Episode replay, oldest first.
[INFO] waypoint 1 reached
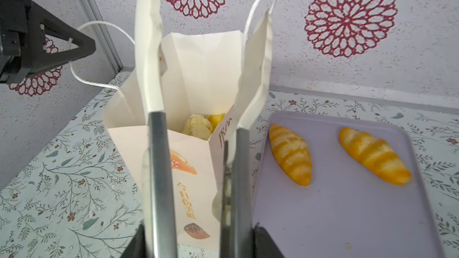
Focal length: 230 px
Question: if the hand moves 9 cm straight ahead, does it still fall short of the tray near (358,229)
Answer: yes

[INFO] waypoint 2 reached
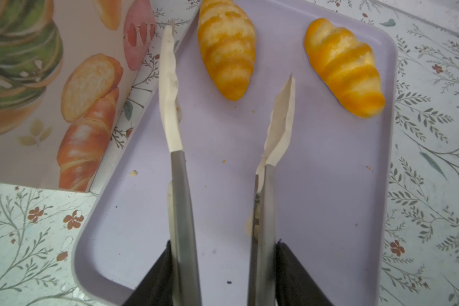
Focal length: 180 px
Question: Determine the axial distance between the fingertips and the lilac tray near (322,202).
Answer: around 8.8 cm

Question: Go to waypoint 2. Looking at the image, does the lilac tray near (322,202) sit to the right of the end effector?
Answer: yes

